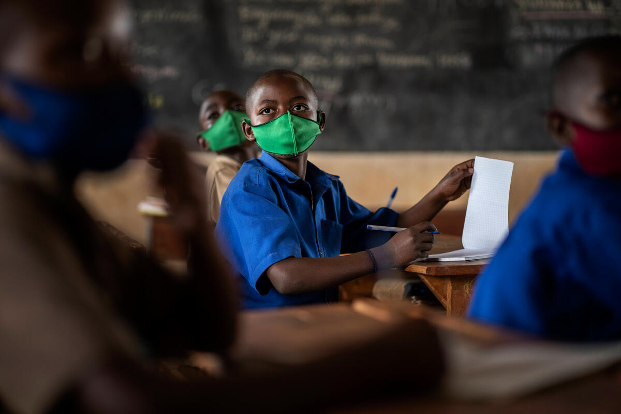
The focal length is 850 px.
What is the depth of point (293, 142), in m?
1.613
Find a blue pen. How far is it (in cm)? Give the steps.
Pixel: (392, 229)
Endpoints: (366, 226), (441, 233)
Size in the image = √((441 − 366)² + (233 − 226)²) = 75 px
True size ≈ 14.8 cm
Depth = focal length × true size / size in the image = 850 × 14.8 / 75 = 167.7 cm
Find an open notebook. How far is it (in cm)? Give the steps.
Pixel: (484, 212)
Endpoints: (468, 259), (500, 160)
Size in the image = √((500 − 468)² + (259 − 160)²) = 104 px
True size ≈ 20.5 cm
Depth = focal length × true size / size in the image = 850 × 20.5 / 104 = 167.5 cm
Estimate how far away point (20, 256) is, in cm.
89.8
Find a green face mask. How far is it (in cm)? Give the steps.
Pixel: (286, 134)
Endpoints: (254, 137), (320, 130)
Size in the image = √((320 − 254)² + (137 − 130)²) = 66 px
True size ≈ 12.7 cm
Depth = focal length × true size / size in the image = 850 × 12.7 / 66 = 163.6 cm
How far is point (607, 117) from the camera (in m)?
1.141
